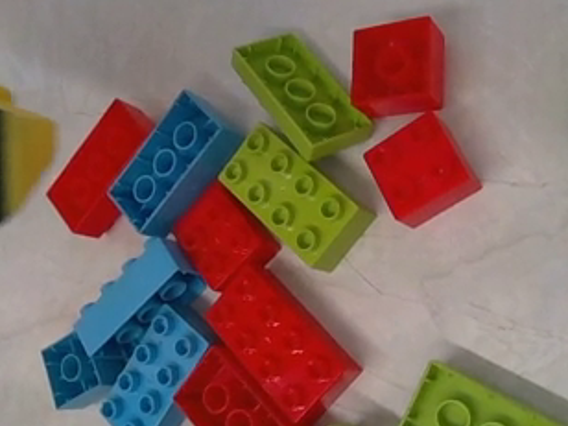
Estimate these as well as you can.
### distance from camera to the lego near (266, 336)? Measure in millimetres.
300 millimetres

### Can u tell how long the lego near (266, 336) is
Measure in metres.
0.067 metres

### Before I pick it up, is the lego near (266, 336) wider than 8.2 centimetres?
No

